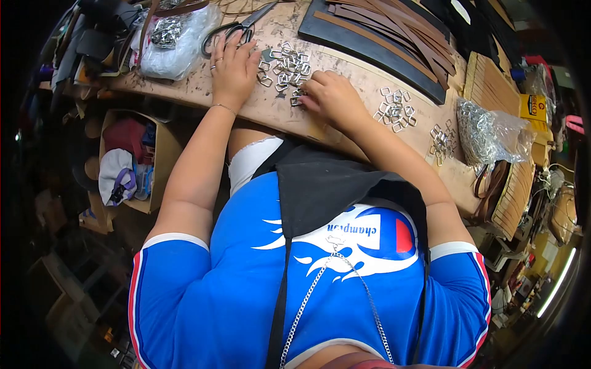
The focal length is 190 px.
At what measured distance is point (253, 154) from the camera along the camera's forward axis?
1.296ft

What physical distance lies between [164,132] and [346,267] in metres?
0.591

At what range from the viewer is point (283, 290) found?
140 mm

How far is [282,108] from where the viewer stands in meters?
0.364

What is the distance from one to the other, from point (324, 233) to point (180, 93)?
416 millimetres

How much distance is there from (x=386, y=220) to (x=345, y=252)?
59 mm

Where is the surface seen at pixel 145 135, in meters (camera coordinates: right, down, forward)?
(-0.538, -0.162, 0.478)

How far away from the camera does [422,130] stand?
0.391 meters

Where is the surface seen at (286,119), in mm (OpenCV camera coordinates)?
(-28, -128, 370)

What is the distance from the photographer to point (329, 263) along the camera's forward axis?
0.569 feet

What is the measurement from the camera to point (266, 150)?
389 millimetres

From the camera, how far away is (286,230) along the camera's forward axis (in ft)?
0.589

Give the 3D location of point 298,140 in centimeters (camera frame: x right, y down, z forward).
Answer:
(-0.4, -9.0, 41.0)

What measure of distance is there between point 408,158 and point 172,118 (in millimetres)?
613

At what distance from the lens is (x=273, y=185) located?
0.222 m

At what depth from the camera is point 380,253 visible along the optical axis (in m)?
0.171

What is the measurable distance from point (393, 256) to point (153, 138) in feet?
2.296

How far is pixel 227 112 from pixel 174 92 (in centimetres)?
17.9
